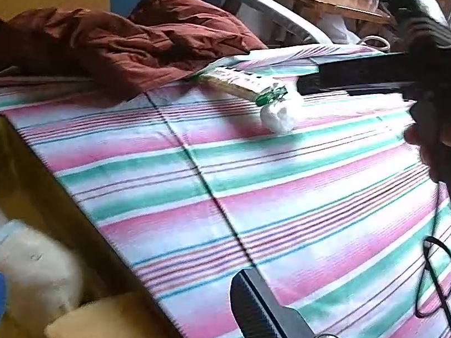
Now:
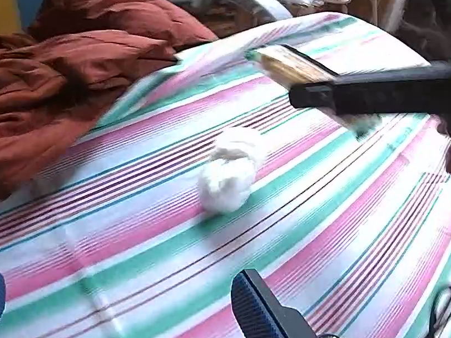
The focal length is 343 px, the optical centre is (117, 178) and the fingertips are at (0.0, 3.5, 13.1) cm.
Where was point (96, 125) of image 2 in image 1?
[194, 74]
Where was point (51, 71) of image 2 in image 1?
[165, 35]
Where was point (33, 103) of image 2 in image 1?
[153, 50]
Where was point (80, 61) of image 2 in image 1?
[184, 34]
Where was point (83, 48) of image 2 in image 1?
[185, 28]
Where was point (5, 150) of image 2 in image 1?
[136, 68]
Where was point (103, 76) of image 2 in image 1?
[200, 45]
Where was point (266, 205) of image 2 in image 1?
[303, 141]
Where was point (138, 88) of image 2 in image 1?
[221, 62]
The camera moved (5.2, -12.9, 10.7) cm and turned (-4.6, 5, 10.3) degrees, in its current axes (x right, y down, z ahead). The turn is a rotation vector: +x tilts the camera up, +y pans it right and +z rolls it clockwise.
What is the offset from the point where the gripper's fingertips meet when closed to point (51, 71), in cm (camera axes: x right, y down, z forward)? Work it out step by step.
Same point in image 1: (165, 35)
Lens distortion: too large to triangulate
Estimated depth ≈ 30.7 cm
Right of the camera ≈ -6.2 cm
Down from the camera ≈ -10.1 cm
Offset = (right, down, depth) − fingertips = (-6.2, -10.1, 30.7) − (0.0, 3.5, 13.1) = (-6.2, -13.6, 17.6) cm
Between the fingers? no
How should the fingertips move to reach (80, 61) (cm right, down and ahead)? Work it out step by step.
Same point in image 1: (184, 34)
Lens distortion: too large to triangulate
Estimated depth ≈ 31.2 cm
Right of the camera ≈ -3.5 cm
Down from the camera ≈ -11.1 cm
Offset = (right, down, depth) − fingertips = (-3.5, -11.1, 31.2) − (0.0, 3.5, 13.1) = (-3.5, -14.6, 18.1) cm
Between the fingers? no
